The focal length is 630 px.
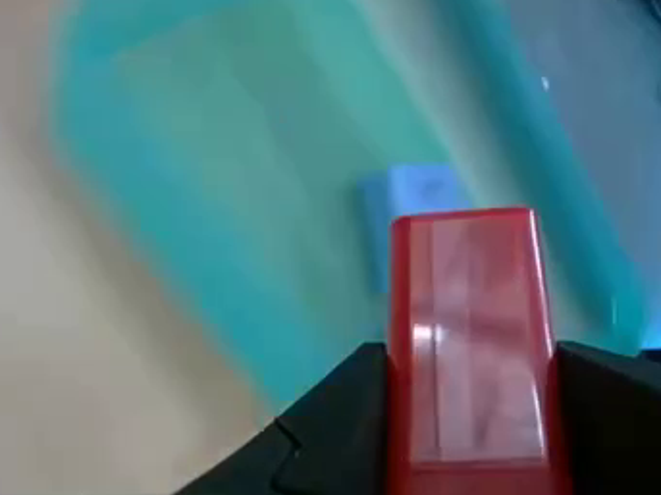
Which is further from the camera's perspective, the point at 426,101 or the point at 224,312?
the point at 426,101

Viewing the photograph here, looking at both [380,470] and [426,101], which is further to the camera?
[426,101]

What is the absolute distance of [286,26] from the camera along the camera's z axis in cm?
29.6

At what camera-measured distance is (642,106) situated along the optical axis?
2.280 metres

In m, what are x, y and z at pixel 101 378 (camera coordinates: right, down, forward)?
(-0.076, 0.044, 0.222)

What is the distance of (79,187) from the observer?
0.230 meters

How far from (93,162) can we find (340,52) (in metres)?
0.134

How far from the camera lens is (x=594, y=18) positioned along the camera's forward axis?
7.145ft

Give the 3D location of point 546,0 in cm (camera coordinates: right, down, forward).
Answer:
(71.1, -81.2, 200.0)

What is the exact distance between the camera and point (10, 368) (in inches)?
8.16

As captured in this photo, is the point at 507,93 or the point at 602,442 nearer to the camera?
the point at 602,442

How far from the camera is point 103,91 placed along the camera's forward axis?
9.52 inches

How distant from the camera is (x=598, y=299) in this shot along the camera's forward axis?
326 mm

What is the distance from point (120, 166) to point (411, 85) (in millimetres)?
163

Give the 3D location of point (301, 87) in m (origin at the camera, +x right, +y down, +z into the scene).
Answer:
(-0.012, -0.073, 0.294)

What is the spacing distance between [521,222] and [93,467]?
6.86 inches

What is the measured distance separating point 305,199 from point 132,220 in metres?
0.077

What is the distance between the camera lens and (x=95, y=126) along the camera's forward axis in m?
0.238

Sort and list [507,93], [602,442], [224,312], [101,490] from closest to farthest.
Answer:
[602,442] < [101,490] < [224,312] < [507,93]

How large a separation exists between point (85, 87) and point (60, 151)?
0.026 m

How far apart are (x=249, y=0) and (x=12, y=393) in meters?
0.185

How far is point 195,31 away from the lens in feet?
0.879

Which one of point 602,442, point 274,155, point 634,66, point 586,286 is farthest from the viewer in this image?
point 634,66
